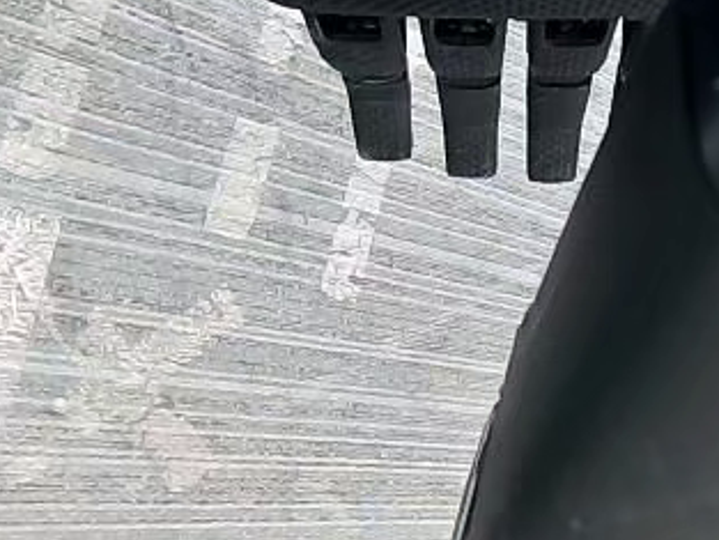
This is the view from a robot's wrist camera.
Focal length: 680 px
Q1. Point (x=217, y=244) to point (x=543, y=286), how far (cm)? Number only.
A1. 62.2

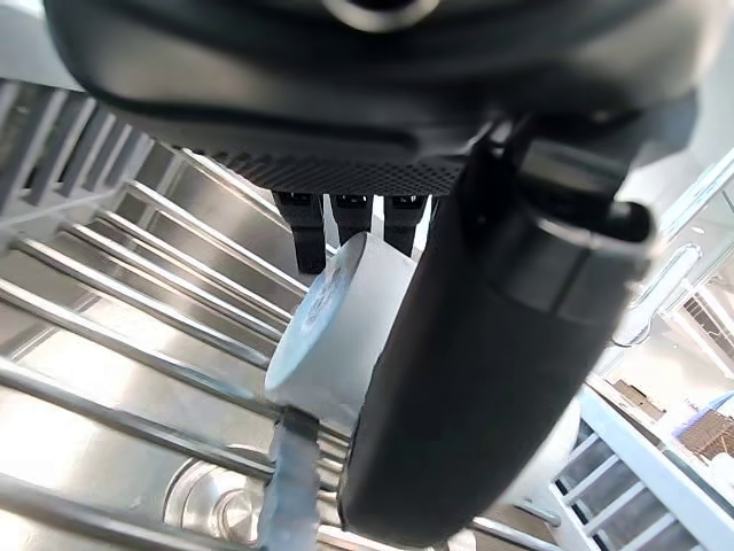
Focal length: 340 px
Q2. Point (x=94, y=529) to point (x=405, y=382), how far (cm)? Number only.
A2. 10.1

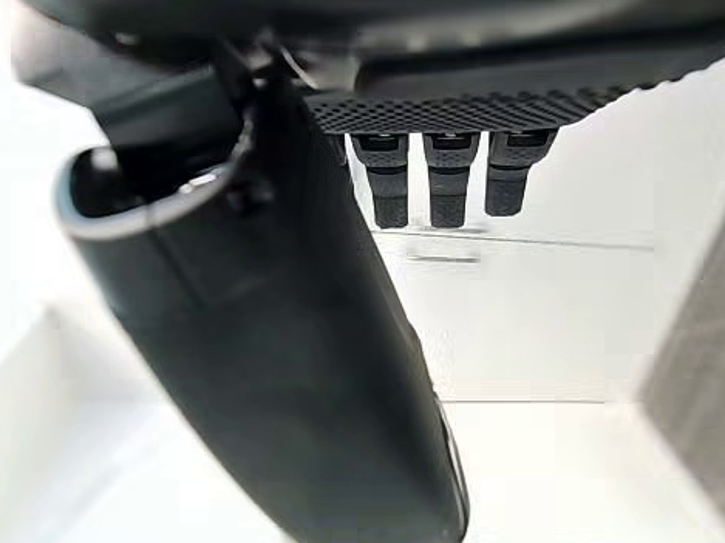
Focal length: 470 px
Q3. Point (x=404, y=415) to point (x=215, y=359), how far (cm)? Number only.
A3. 2.7

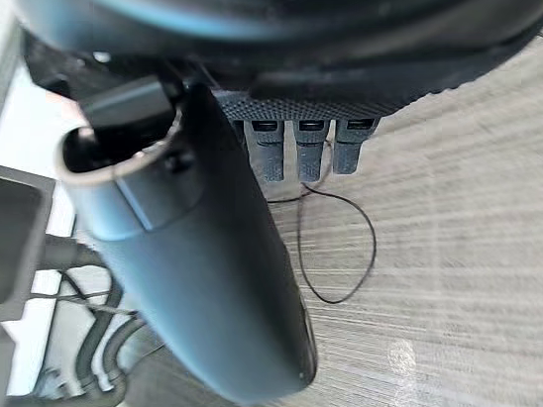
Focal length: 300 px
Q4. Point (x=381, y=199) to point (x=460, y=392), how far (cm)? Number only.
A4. 41.9

